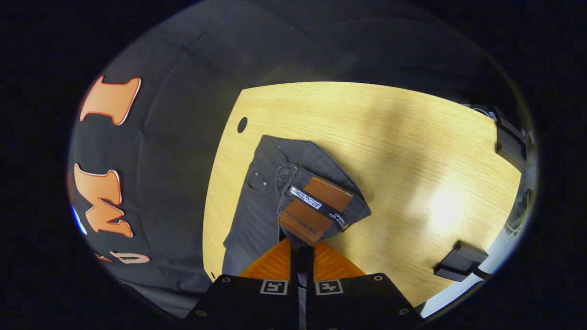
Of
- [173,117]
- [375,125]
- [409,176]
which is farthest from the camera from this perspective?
[173,117]

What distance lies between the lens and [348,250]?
19.2 centimetres

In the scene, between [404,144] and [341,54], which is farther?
[341,54]

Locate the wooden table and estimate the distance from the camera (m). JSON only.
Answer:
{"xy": [402, 139], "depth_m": 0.179}

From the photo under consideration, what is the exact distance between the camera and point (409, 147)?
0.557 feet

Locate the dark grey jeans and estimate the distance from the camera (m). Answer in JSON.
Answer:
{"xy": [259, 198], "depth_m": 0.318}

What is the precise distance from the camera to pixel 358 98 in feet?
0.750

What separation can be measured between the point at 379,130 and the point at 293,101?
20.9 centimetres

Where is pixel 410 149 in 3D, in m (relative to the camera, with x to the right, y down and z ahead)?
(0.156, -0.025, 0.168)

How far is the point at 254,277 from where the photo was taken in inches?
2.78

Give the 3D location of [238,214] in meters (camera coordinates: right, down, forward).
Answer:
(-0.144, 0.141, 0.372)

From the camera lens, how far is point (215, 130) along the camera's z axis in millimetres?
545

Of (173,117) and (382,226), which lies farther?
(173,117)

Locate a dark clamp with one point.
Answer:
[457, 267]

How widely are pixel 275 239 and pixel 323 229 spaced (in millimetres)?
182

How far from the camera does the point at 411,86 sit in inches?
19.33

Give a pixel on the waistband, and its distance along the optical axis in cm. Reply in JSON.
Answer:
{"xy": [328, 200], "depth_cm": 13.5}

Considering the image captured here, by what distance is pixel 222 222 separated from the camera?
45.8 centimetres

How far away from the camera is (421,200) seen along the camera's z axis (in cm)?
14.7

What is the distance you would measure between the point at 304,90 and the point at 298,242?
0.325 meters

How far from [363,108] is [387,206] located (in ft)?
0.564
